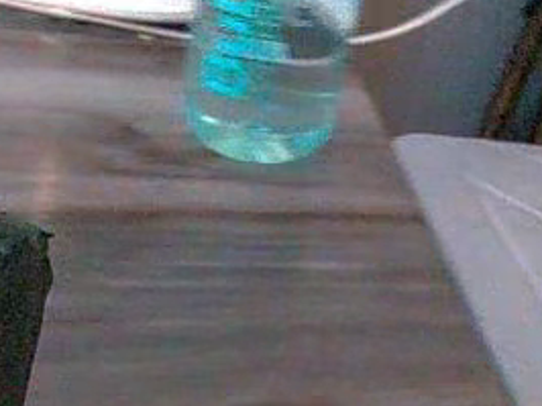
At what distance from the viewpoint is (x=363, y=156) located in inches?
15.04

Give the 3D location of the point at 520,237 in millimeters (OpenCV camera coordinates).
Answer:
(104, 15, 350)

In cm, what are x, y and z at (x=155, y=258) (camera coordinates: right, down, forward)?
(-4.1, 1.9, 28.7)

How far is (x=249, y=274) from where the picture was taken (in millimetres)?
288

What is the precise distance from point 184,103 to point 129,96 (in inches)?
1.63

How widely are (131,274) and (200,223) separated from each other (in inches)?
1.71

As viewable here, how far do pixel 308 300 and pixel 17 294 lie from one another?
0.651 feet

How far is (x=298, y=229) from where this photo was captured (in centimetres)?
31.9

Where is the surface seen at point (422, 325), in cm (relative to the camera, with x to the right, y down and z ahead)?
(5.0, 4.1, 28.0)

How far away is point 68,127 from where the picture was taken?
1.178 ft

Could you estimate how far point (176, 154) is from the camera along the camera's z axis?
35.3 centimetres

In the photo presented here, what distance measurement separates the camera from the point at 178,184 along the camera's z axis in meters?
0.332

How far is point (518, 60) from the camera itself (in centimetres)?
74.3

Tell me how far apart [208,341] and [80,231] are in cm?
7.0

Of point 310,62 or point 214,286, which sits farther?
point 310,62

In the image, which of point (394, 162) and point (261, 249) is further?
point (394, 162)

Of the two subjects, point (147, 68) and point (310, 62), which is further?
point (147, 68)

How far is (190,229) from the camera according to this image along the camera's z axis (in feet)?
1.004

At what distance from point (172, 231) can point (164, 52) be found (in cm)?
17.3

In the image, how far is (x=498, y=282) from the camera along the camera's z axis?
0.317 m

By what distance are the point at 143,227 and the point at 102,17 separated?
7.81 inches

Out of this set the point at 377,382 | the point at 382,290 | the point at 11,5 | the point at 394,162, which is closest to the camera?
the point at 377,382

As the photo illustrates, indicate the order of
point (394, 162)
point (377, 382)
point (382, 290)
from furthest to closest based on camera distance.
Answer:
1. point (394, 162)
2. point (382, 290)
3. point (377, 382)
